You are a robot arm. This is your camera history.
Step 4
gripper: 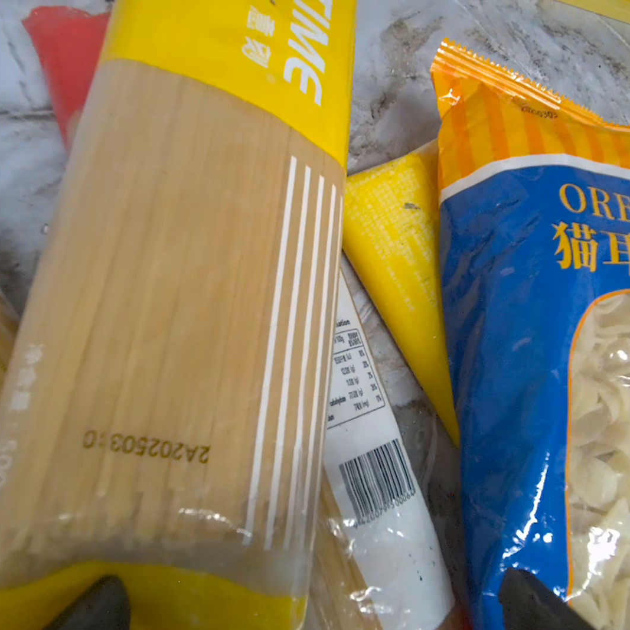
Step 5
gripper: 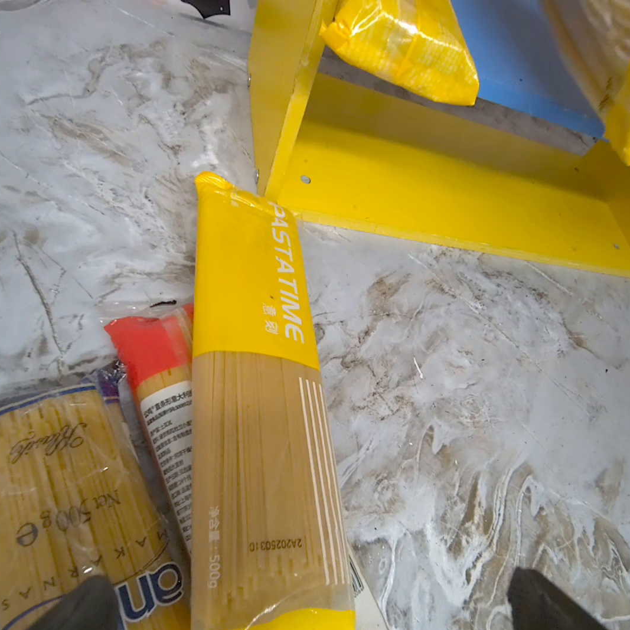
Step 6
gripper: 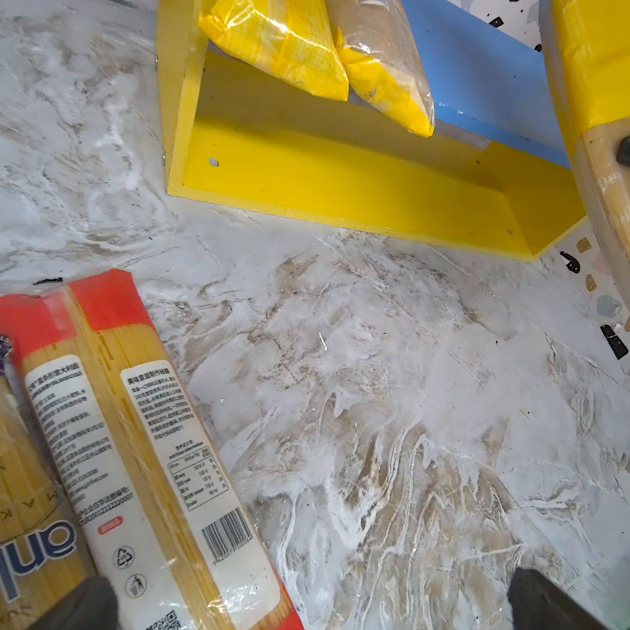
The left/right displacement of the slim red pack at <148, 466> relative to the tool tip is 0.10 m left.
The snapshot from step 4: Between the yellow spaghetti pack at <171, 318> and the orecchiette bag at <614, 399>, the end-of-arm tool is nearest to the yellow spaghetti pack.
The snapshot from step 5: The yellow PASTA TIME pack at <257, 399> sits 0.14 m from the gripper's fingertips.
